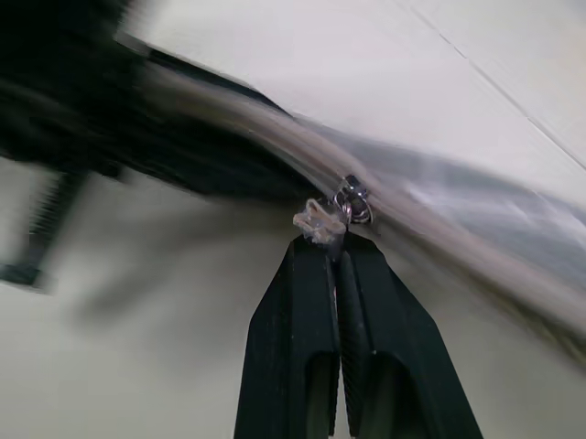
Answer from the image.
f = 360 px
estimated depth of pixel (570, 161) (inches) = 9.2
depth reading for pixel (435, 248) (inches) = 3.1
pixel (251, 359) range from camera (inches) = 2.4
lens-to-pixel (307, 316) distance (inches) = 2.4
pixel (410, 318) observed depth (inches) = 2.6
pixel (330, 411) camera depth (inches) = 2.5
